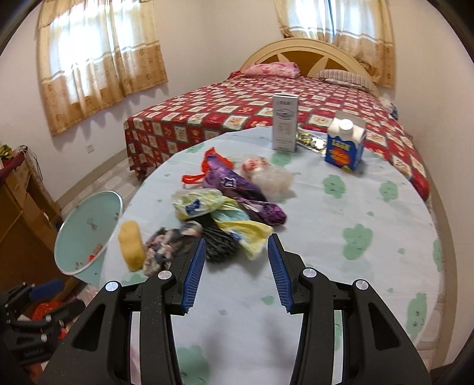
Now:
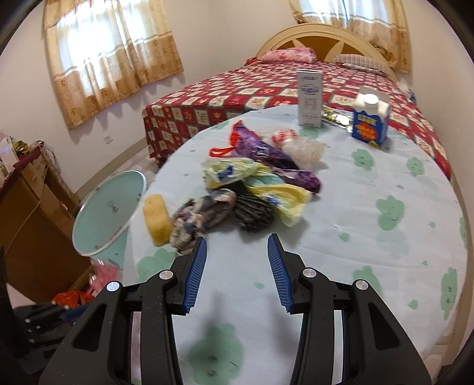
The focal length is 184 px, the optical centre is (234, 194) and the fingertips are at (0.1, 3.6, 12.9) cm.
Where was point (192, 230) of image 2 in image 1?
[162, 261]
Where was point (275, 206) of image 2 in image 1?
[238, 241]
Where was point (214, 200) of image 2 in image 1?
[181, 233]
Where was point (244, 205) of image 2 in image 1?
[210, 238]
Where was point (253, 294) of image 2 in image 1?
[218, 320]
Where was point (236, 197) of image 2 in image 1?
[203, 229]
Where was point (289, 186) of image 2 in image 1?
[251, 222]
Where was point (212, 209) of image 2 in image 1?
[180, 240]
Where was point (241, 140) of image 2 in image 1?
[211, 171]
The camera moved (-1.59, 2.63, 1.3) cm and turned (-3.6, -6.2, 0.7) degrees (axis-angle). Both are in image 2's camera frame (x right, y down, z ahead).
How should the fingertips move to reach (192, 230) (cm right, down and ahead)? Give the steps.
Match in image 1: (162, 261)
Lens distortion: too large to triangulate
Depth by eye ~ 18.4 cm
Right of the camera = (x - centre x) * depth / focal length = (192 - 234) * 18.4 / 184 = -4.2 cm
Down from the camera = (y - centre y) * depth / focal length = (230 - 194) * 18.4 / 184 = 3.6 cm
Offset = (right, down, depth) - fingertips = (-4.2, 3.6, 18.4) - (0.1, 3.6, 12.9) = (-4.3, 0.0, 5.5) cm
Between the fingers? no
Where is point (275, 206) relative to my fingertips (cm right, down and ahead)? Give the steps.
Match in image 1: (238, 241)
Lens distortion: small
With the camera's turn undone = (238, 241) rotated by (3.6, 6.2, -0.7) degrees = (258, 229)
Parallax in y = 229 - 206 = 23 px
Pixels from centre = 229 - 194 = 35 px
Depth = (focal length * move down - pixels from centre * move ahead) / parallax = (184 * 2.63 - 35 * 1.3) / 23 = (483.92 - 45.5) / 23 = 438.42 / 23 = 19.1 cm
Right of the camera = (x - centre x) * depth / focal length = (275 - 234) * 19.1 / 184 = 4.3 cm
Down from the camera = (y - centre y) * depth / focal length = (206 - 194) * 19.1 / 184 = 1.2 cm
Offset = (right, down, depth) - fingertips = (4.3, 1.2, 19.1) - (0.1, 3.6, 12.9) = (4.2, -2.4, 6.2) cm
Between the fingers? no
